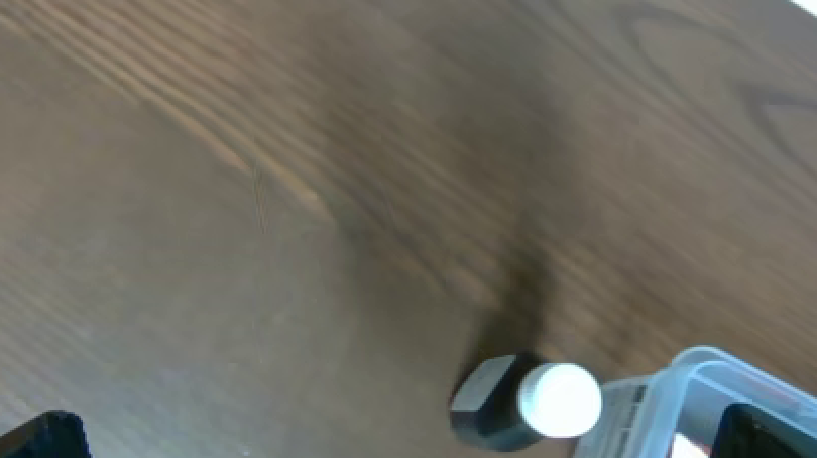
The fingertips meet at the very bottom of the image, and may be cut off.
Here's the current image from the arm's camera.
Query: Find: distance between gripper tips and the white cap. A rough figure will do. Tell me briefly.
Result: My estimate: 20 cm.
